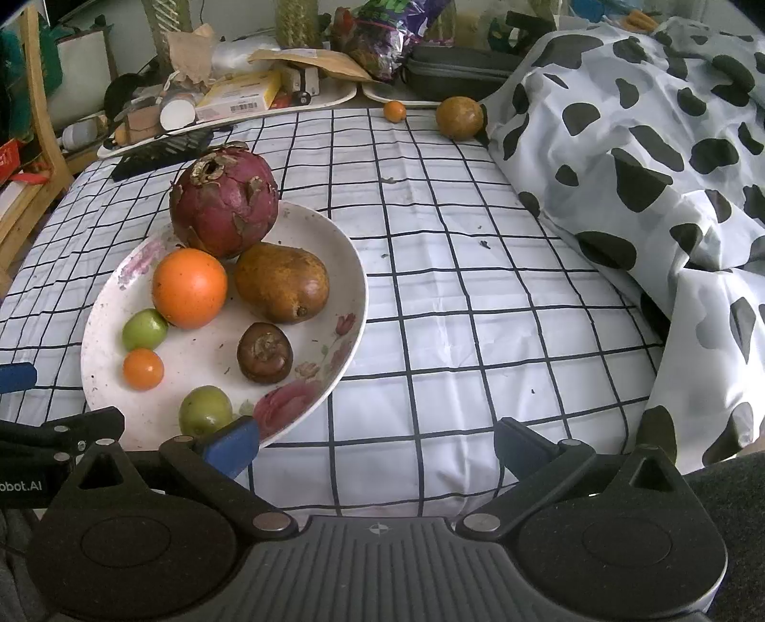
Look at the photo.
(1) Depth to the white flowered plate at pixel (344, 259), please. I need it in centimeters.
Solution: ~22.3 cm
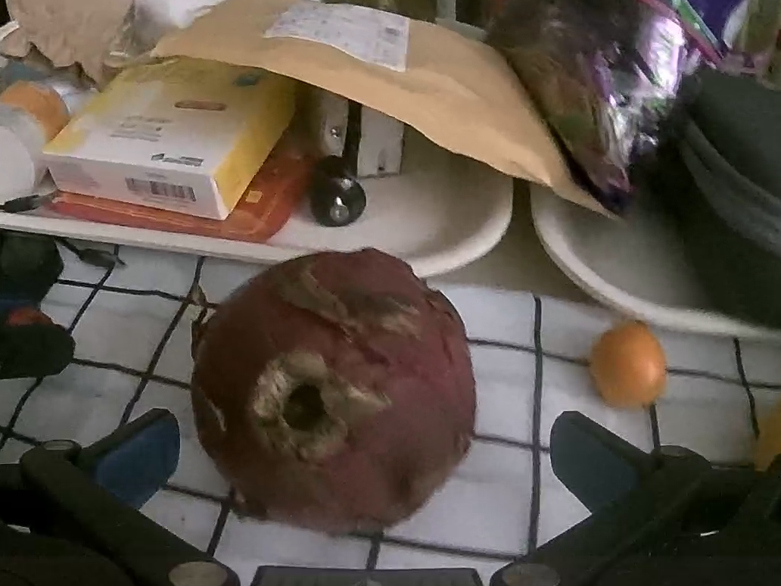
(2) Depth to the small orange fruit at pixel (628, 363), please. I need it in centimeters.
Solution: ~17.6 cm
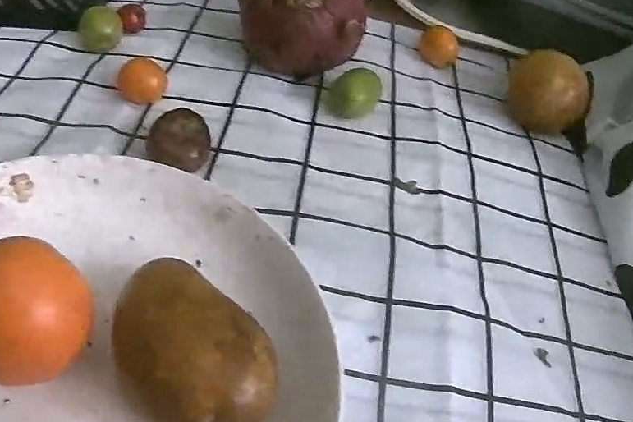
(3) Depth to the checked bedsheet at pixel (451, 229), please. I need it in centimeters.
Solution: ~29.4 cm
